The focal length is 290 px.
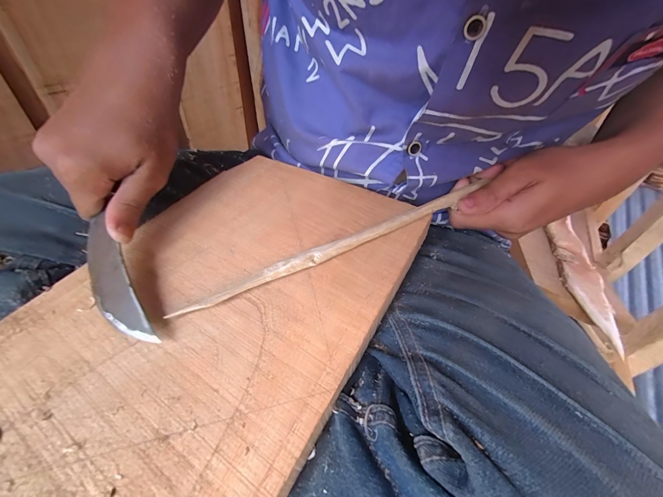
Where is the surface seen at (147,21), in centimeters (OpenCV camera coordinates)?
(-13.4, -16.5, 20.7)

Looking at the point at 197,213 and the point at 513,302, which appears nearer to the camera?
the point at 513,302

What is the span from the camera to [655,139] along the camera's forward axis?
0.218 m

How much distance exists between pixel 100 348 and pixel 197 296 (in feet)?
0.189

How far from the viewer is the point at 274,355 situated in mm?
163

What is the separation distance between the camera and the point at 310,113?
0.872ft

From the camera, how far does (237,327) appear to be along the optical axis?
0.174 metres

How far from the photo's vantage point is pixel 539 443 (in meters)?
0.112

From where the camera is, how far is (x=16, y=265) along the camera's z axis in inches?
7.86

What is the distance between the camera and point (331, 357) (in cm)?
16.1

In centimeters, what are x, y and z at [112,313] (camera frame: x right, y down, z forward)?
(-13.0, 3.9, 16.9)

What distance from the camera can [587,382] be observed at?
0.141m

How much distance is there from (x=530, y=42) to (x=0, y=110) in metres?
0.459

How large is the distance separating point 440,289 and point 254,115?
1.779ft

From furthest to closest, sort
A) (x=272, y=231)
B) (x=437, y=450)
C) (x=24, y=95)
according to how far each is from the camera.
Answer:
(x=24, y=95)
(x=272, y=231)
(x=437, y=450)

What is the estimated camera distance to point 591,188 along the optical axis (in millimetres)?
217

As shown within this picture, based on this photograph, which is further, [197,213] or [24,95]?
[24,95]

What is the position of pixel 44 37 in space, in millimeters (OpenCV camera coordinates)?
(-286, -210, 284)

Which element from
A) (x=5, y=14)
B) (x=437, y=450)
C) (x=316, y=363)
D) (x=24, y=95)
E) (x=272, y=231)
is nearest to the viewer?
(x=437, y=450)

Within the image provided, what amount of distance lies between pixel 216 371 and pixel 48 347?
0.105 m

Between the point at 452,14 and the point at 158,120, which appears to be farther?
the point at 158,120

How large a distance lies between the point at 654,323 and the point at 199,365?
1.788ft

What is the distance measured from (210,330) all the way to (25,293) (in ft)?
0.461
